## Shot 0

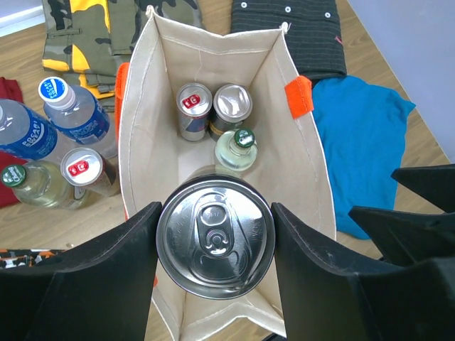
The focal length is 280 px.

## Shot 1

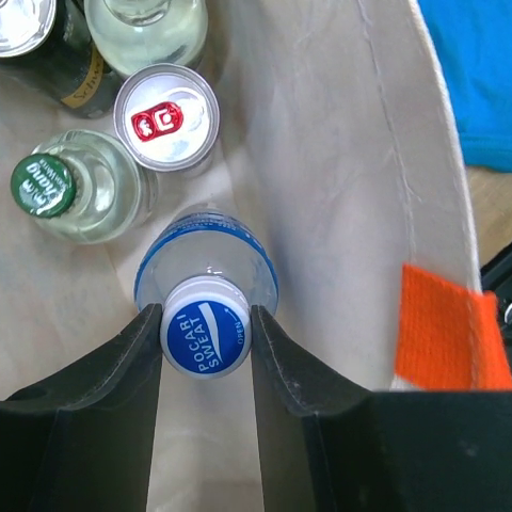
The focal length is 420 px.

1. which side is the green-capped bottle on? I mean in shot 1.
left
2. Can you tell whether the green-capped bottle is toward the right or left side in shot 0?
left
